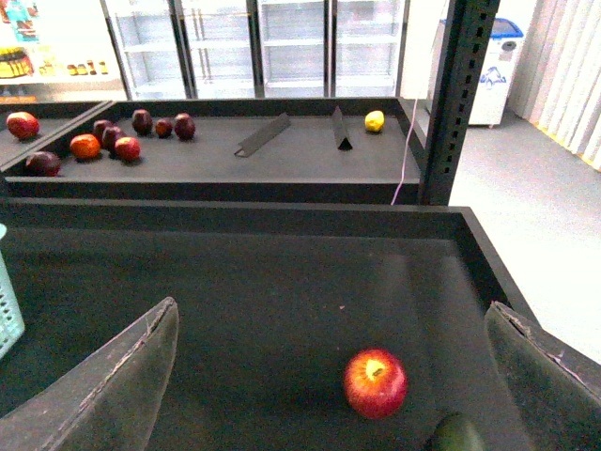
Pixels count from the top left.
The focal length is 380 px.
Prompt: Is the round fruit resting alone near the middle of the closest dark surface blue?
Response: No, that fruit is red.

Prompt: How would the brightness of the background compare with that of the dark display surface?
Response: The background is much brighter.

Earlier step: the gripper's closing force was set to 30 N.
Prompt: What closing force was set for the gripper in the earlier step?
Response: 30 N

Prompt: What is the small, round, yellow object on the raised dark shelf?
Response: A yellow fruit

Prompt: Report the depth value at the surface at (x=52, y=161).
Response: Looks like 1.079 metres.

